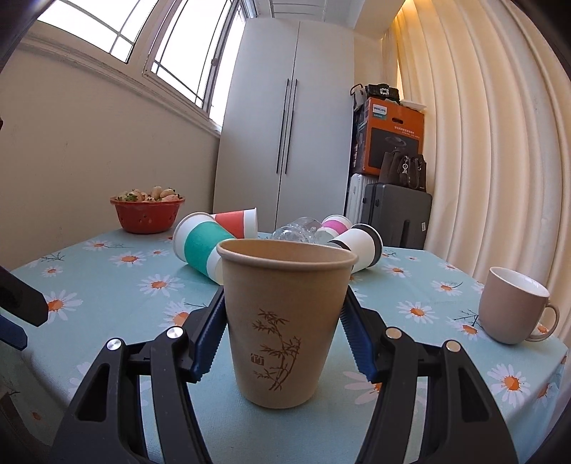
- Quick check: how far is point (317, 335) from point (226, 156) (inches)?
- 67.0 inches
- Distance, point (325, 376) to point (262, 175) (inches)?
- 62.7 inches
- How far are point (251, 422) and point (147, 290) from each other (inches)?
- 7.1 inches
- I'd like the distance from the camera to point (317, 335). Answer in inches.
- 3.5 inches
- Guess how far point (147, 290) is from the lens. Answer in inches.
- 8.0 inches
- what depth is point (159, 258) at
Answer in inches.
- 11.7 inches
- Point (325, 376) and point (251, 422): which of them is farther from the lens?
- point (325, 376)
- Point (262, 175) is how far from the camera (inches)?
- 63.3 inches
